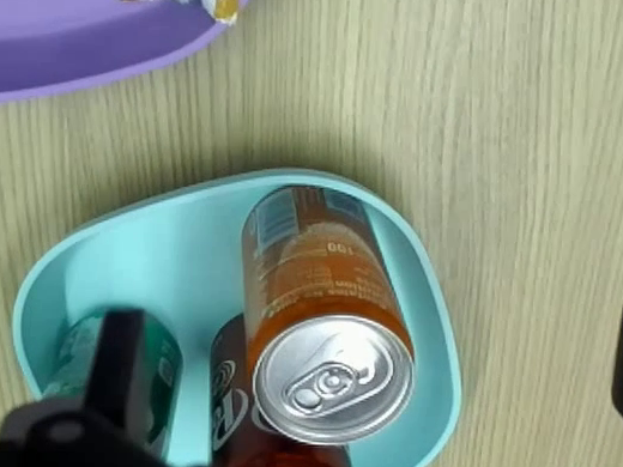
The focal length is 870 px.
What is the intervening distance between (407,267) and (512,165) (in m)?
0.06

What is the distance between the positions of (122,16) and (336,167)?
0.356 ft

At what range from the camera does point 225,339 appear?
15.12 inches

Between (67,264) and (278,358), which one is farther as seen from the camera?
(67,264)

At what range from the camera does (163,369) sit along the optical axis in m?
0.38

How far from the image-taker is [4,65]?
32.4cm

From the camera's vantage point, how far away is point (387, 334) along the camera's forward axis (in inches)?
11.30

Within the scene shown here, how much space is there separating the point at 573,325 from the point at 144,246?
0.20 meters

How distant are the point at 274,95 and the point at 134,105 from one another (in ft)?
0.19

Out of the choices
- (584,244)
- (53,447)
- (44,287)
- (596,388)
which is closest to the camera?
(53,447)

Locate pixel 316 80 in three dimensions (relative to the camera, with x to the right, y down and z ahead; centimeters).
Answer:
(0.2, -6.1, 35.4)

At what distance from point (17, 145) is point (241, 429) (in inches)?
5.91

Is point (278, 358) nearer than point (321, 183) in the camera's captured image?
Yes

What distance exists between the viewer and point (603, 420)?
45.7 centimetres

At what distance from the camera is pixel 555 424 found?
0.46 metres

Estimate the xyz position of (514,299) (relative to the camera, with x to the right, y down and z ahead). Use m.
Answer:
(0.093, 0.031, 0.416)

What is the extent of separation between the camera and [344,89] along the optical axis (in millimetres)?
356

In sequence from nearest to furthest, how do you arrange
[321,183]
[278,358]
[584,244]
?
[278,358]
[321,183]
[584,244]

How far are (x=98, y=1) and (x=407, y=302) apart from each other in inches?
7.48

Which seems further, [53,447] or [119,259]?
[119,259]

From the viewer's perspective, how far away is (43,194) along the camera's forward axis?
1.210 ft

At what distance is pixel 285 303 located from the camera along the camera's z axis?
293 mm

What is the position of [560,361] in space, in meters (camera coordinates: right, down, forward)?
(0.118, 0.062, 0.436)
